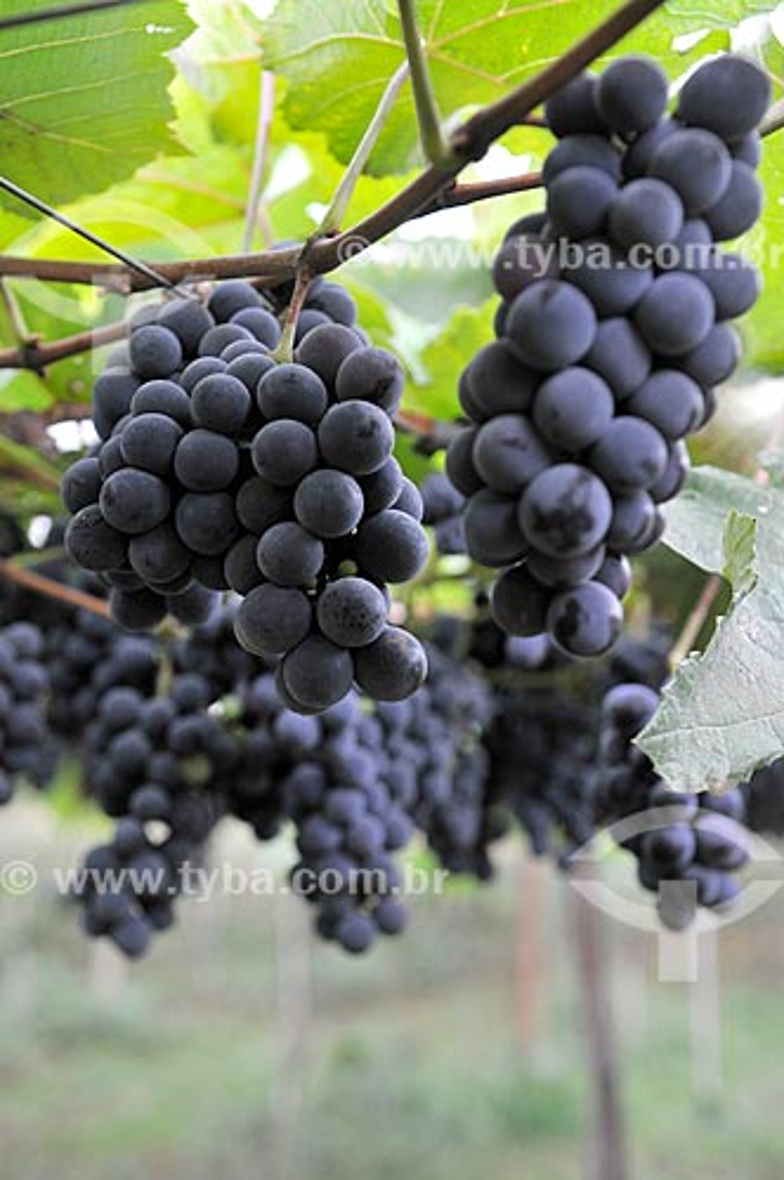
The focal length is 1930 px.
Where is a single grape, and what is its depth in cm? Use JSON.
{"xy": [565, 510], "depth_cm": 39.0}
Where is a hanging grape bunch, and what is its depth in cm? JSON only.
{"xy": [608, 338], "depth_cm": 39.8}
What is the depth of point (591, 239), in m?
0.401
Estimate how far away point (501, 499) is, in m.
0.403
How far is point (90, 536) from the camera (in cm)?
45.6
